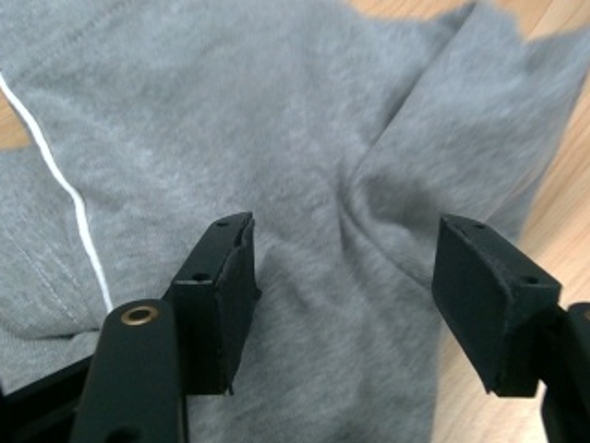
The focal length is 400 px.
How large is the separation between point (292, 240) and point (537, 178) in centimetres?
10.5

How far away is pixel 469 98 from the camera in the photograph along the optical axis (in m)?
0.176

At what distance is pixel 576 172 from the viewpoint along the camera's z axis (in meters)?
0.167

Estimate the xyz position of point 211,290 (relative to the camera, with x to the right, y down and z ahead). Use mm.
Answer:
(-15, 12, 72)

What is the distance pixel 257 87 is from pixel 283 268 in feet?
0.289

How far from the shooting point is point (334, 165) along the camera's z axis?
0.169 meters

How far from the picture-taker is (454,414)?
13.1 cm

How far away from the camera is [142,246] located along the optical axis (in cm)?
14.9

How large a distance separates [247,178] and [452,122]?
90 millimetres

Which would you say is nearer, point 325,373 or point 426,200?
point 325,373

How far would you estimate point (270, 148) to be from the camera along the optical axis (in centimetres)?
17.3

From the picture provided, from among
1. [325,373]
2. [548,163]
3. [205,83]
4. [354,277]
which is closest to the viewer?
[325,373]

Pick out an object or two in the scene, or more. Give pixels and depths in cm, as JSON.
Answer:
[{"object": "grey sweatshirt", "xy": [301, 155], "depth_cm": 16.9}]

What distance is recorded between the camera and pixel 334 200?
16.3cm

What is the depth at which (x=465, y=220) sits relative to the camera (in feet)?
0.313

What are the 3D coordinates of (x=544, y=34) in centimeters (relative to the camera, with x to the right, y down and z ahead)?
(13.1, -9.8, 20.4)

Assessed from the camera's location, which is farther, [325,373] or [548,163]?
[548,163]

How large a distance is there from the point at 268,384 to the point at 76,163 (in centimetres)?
12.0
